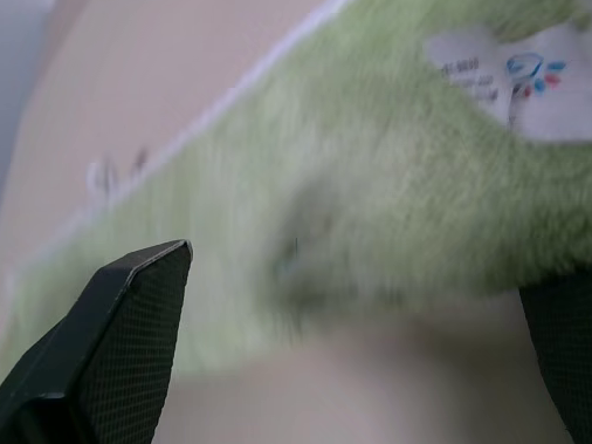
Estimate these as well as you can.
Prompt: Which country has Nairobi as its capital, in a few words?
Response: Kenya, in East Africa

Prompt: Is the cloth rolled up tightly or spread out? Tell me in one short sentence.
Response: It is spread out rather than rolled up.

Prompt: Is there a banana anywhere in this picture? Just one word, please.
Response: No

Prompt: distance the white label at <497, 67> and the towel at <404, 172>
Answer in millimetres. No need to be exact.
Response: 26

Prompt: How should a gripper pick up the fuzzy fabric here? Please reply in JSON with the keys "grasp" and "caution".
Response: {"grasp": "pinch a fold or an edge of the fabric and lift slowly", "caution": "avoid pulling on the sewn-in tags"}

